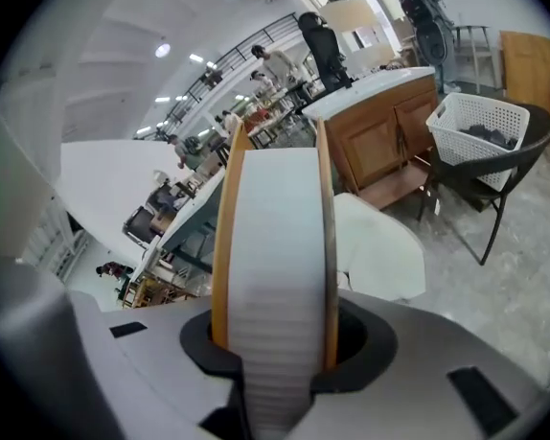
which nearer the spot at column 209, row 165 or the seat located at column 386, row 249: The seat located at column 386, row 249.
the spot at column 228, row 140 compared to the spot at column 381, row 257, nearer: The spot at column 381, row 257.
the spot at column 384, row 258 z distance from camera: 32.1 centimeters.
